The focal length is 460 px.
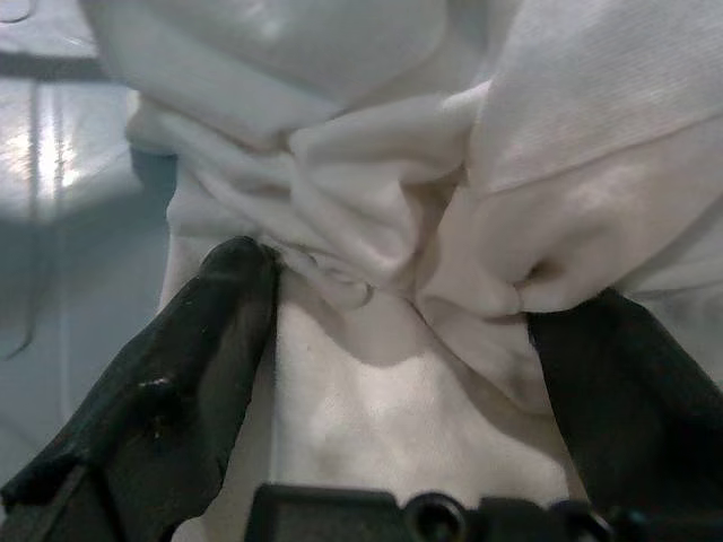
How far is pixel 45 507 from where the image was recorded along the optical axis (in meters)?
0.097

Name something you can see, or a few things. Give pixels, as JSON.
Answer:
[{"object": "white garment", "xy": [373, 204]}]

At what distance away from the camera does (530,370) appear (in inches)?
3.54

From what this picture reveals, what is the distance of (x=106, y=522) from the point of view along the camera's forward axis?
0.110 meters
